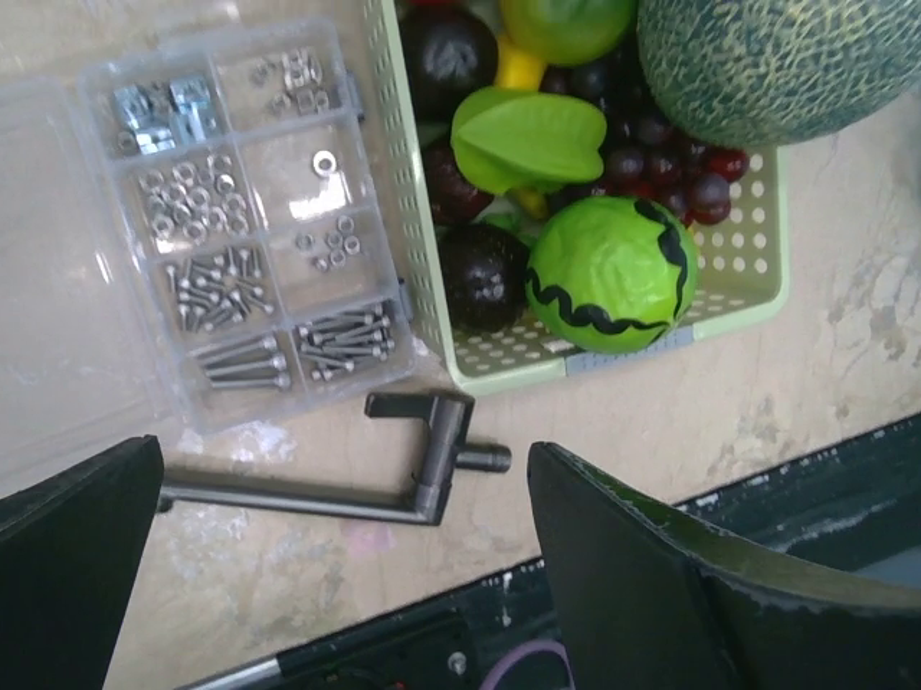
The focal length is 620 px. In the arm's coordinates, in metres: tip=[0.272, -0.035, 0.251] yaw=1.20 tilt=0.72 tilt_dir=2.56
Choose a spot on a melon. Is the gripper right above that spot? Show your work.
Melon: at (770, 71)
Spot straight below the gripper: (288, 336)
Offset right in the picture ≈ 0.176 m
Offset up in the picture ≈ 0.120 m
Picture right, in the arm's axes = (cos(yaw), sin(yaw)) = (cos(1.20), sin(1.20)) = (0.362, 0.932)
Picture up, in the arm's axes = (-sin(yaw), cos(yaw)) = (-0.932, 0.362)
Move = offset right · picture right + offset up · picture up = 0.176 · (0.362, 0.932) + 0.120 · (-0.932, 0.362) = (-0.048, 0.207) m
Target = tip + move = (0.272, -0.035) + (-0.048, 0.207) = (0.224, 0.172) m
Length of the move = √((-0.048)² + 0.207²) = 0.212 m
Lined up (within 0.02 m)? 0.212 ≥ 0.02, so no
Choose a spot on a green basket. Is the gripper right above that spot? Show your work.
Green basket: at (515, 358)
Spot straight below the gripper: (288, 336)
Offset right in the picture ≈ 0.121 m
Offset up in the picture ≈ -0.007 m
Picture right, in the arm's axes = (cos(yaw), sin(yaw)) = (cos(1.20), sin(1.20)) = (0.362, 0.932)
Picture up, in the arm's axes = (-sin(yaw), cos(yaw)) = (-0.932, 0.362)
Move = offset right · picture right + offset up · picture up = 0.121 · (0.362, 0.932) + (-0.007) · (-0.932, 0.362) = (0.050, 0.110) m
Target = tip + move = (0.272, -0.035) + (0.050, 0.110) = (0.322, 0.075) m
Length of the move = √(0.050² + 0.110²) = 0.121 m
Lined up (within 0.02 m)? 0.121 ≥ 0.02, so no
